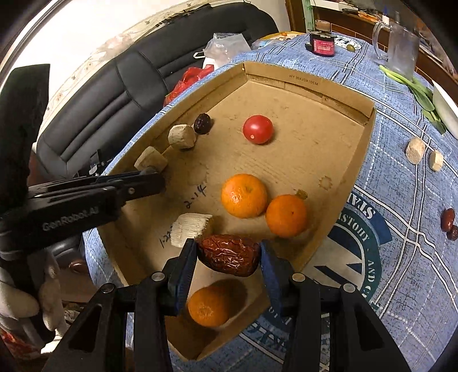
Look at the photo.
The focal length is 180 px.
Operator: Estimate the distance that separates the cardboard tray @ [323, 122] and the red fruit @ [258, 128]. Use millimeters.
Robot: 89
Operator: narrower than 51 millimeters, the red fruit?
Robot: yes
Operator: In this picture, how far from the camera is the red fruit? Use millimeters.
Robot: 159
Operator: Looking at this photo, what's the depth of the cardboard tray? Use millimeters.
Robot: 172
